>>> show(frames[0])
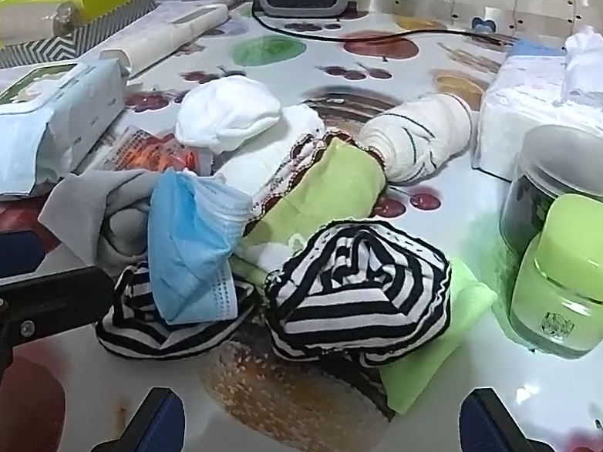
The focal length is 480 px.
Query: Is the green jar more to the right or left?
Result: Right
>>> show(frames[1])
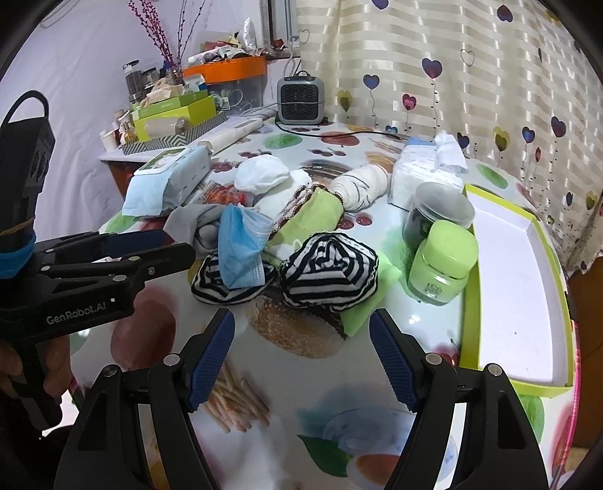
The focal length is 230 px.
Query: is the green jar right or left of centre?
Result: Right
